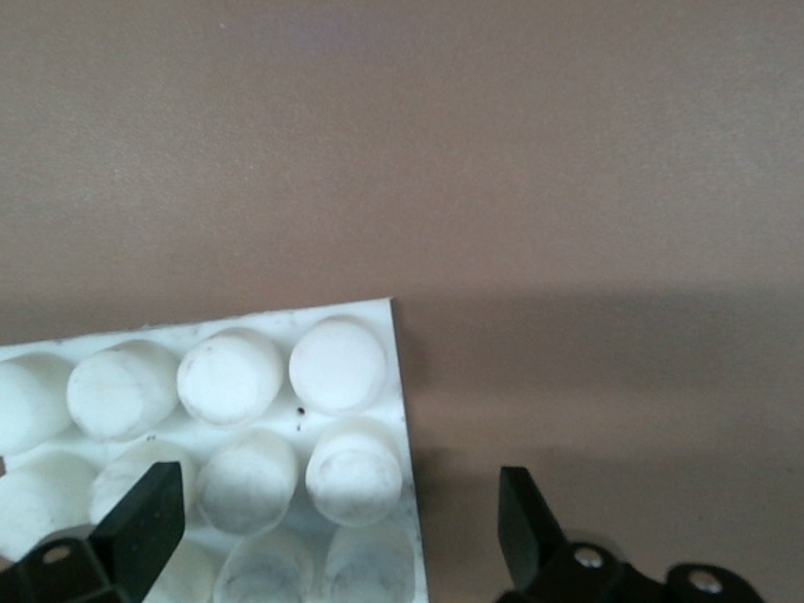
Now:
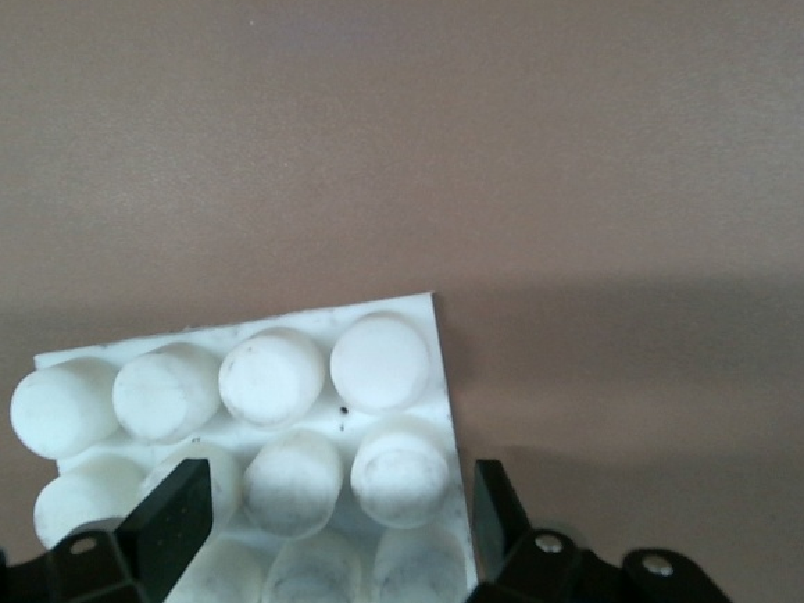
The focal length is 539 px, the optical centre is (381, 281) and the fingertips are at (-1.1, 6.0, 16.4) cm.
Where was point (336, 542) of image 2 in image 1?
[289, 540]
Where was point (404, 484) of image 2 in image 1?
[358, 483]
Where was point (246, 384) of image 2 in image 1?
[205, 383]
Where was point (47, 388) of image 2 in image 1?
out of view
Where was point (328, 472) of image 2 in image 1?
[283, 471]
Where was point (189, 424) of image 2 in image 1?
[145, 422]
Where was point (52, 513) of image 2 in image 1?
out of view
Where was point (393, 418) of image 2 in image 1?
[349, 420]
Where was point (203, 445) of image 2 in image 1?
[158, 443]
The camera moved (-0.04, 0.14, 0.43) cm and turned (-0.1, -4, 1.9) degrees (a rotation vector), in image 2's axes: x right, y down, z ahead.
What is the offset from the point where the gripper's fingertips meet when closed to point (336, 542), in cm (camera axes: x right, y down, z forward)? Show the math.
Same point in image 1: (289, 540)
Lens distortion: small
Corrected for the turn = (289, 540) rotated by (0.1, 4, -1.9) degrees = (336, 539)
Disparity in y = 539 - 542 = -3 px, too small to triangulate
Estimated depth ≈ 16.4 cm
Right of the camera = (x - centre x) · depth / focal length = (336 - 381) · 16.4 / 539 = -1.4 cm
Down from the camera = (y - centre y) · depth / focal length = (542 - 281) · 16.4 / 539 = 7.9 cm
From the fingertips = (right, down, depth) - fingertips = (-1.4, 7.9, 16.4) - (-1.1, 6.0, 16.4) = (-0.3, 1.9, 0.0) cm
Would closing now pinch that exact spot? no
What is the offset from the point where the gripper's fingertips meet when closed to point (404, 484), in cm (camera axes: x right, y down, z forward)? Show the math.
Same point in image 1: (358, 483)
Lens distortion: small
Corrected for the turn = (358, 483) rotated by (0.1, 4, -1.9) degrees = (402, 482)
Disparity in x = 402 - 404 = -2 px, too small to triangulate
Estimated depth ≈ 14.7 cm
Right of the camera = (x - centre x) · depth / focal length = (404 - 381) · 14.7 / 539 = 0.6 cm
Down from the camera = (y - centre y) · depth / focal length = (484 - 281) · 14.7 / 539 = 5.5 cm
From the fingertips = (right, down, depth) - fingertips = (0.6, 5.5, 14.7) - (-1.1, 6.0, 16.4) = (1.7, -0.5, -1.7) cm
Would closing now pinch that exact spot? yes
